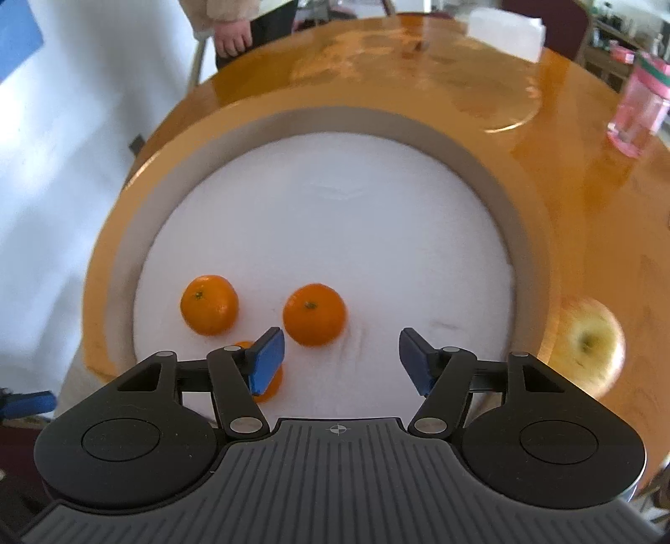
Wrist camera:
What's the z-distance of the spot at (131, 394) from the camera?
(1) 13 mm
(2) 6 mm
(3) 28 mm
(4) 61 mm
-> (4) 61 mm
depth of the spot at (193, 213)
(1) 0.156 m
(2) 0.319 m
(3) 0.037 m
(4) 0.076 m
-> (2) 0.319 m
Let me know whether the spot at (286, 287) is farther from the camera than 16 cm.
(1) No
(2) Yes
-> (2) Yes
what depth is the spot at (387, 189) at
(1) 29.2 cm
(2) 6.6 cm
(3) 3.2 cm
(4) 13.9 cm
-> (1) 29.2 cm
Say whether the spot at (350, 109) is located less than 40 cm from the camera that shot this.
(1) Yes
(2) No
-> (1) Yes
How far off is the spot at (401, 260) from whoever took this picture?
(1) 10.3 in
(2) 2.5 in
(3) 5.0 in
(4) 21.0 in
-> (1) 10.3 in
